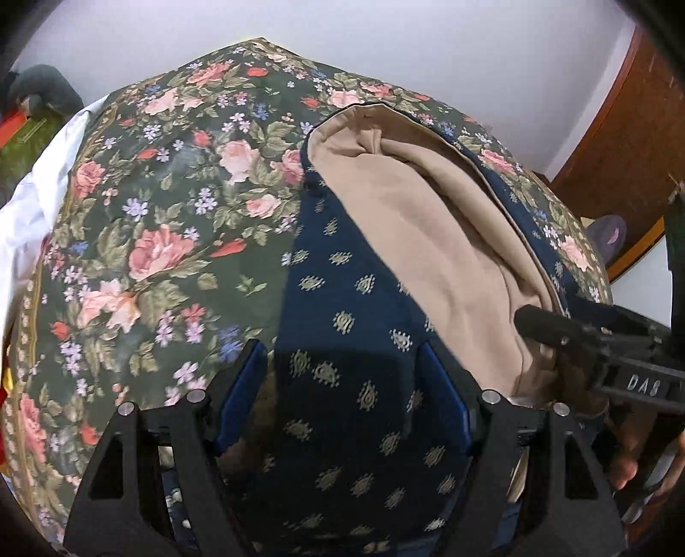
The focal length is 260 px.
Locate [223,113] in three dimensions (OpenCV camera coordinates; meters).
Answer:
(-0.136, -0.183, 0.233)

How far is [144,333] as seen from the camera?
0.132 metres

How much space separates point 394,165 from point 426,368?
0.508 ft

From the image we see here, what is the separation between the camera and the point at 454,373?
0.271ft

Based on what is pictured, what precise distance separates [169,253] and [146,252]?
0.076ft

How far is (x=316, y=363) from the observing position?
105 mm

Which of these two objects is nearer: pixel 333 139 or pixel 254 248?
pixel 254 248

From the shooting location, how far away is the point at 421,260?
0.142 m

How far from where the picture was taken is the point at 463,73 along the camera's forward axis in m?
0.894

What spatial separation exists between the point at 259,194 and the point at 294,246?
0.368 ft

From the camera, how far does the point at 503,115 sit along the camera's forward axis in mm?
1111

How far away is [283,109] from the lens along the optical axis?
267 millimetres

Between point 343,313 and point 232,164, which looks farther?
point 232,164

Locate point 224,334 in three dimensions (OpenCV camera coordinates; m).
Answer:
(-0.067, 0.033, 0.133)

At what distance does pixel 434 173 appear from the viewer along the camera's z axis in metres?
0.178

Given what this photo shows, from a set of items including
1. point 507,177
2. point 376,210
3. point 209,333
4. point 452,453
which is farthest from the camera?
point 507,177

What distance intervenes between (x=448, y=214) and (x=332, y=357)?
11.7 cm
